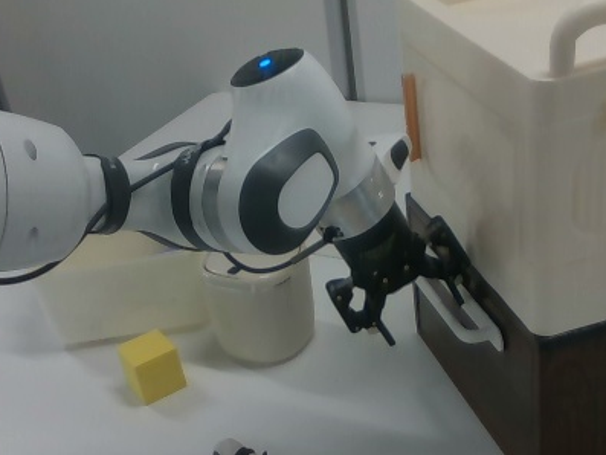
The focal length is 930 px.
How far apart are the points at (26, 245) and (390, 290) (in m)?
0.444
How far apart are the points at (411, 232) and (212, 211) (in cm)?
23.2
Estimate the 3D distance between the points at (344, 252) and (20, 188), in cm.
38.6
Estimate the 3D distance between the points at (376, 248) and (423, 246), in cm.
6.9
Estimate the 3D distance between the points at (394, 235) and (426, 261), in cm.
8.8
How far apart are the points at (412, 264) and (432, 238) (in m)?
0.034
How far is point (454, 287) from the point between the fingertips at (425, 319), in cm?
5.3
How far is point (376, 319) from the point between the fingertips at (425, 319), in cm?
6.5
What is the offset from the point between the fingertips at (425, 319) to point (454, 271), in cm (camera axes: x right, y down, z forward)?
2.6, -5.1, -3.9
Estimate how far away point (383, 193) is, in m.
0.863
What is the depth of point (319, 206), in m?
0.784
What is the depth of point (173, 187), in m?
0.804
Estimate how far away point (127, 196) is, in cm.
79.1
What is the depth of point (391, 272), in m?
0.943
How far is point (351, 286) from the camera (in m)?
0.949
